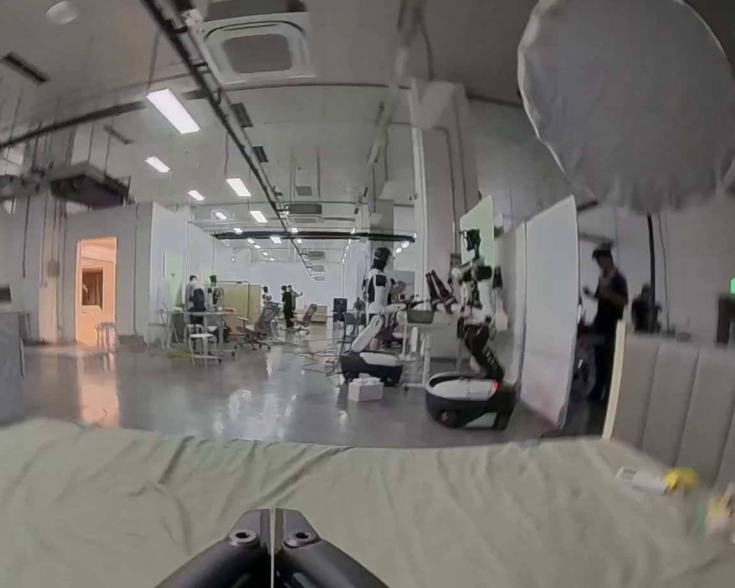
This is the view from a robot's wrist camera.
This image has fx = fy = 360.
The distance between the lens and the spot at (399, 132) is 6.81 metres.
The distance from the camera to the spot at (393, 404) comes out to 3.39 metres.
The spot at (325, 214) lies at roughly 7.87 metres from the camera.
